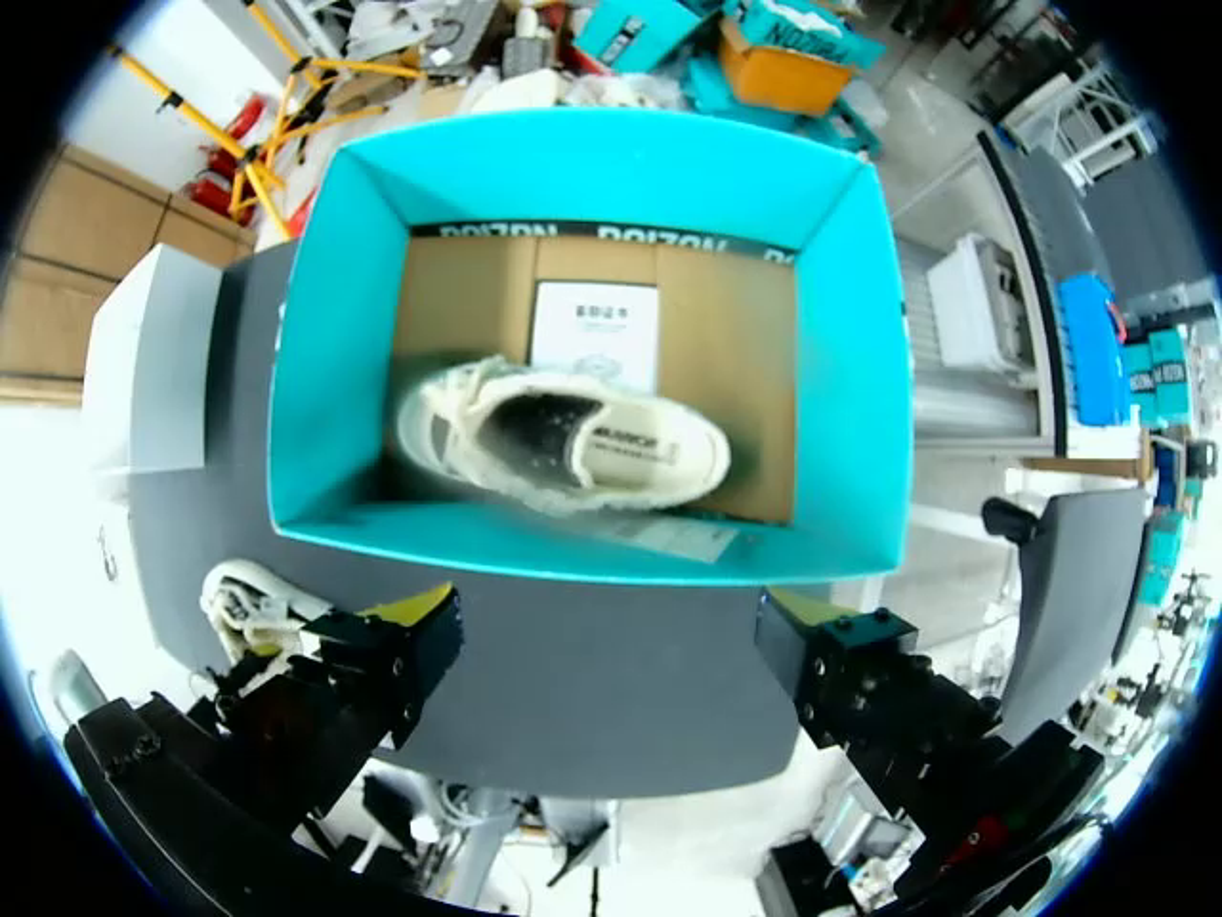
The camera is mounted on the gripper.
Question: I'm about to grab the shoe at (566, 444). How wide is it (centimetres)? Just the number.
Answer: 8.9

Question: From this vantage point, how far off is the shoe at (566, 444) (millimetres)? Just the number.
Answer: 261

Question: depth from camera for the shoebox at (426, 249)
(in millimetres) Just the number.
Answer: 336

